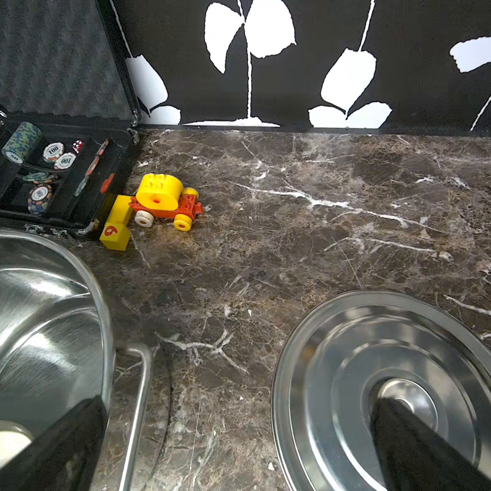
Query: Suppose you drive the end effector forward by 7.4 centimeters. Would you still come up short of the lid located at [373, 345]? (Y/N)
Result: Y
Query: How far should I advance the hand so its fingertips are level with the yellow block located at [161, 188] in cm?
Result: 32.2
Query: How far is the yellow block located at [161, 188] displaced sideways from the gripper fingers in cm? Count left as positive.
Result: +10.7
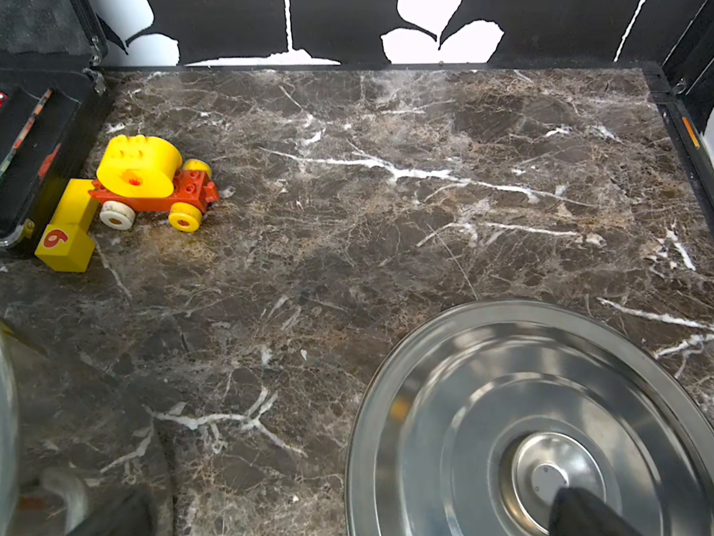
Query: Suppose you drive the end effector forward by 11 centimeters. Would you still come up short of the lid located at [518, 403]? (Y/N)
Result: Y
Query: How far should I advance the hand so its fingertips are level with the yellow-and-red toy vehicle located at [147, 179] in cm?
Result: 27.9
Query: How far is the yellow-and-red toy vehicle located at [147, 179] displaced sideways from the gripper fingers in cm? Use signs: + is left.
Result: +17.2
